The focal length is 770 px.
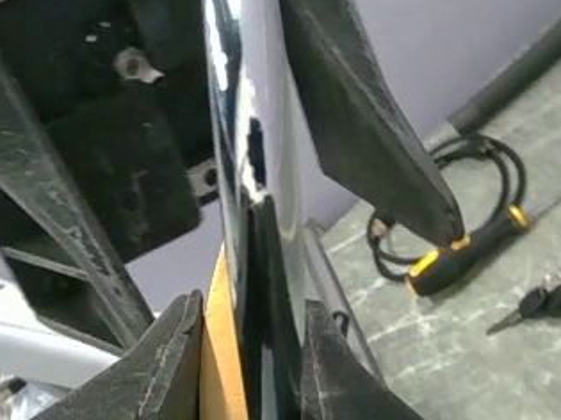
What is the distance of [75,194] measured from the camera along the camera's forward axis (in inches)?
7.33

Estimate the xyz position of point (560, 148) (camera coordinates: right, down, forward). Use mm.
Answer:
(222, -49, 615)

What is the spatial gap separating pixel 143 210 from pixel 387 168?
0.08m

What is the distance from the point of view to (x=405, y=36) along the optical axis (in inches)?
29.17

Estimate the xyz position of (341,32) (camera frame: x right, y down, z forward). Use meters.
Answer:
(0.016, -0.048, 0.210)

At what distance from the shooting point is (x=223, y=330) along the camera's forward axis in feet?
0.41

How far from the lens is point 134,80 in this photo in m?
0.23

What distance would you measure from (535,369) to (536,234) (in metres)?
0.11

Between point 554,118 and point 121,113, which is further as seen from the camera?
point 554,118

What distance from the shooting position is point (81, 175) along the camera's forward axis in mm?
227

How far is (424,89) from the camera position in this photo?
0.77m

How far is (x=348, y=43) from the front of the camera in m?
0.21

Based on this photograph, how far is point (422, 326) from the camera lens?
0.61 m

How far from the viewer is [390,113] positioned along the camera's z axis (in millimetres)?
200

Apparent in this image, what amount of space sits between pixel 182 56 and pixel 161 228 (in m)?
0.05

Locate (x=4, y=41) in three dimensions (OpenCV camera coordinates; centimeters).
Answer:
(-7.6, -4.6, 21.2)

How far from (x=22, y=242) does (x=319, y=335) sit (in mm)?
122

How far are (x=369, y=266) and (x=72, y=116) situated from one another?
1.674 feet

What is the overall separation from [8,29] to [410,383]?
1.462ft
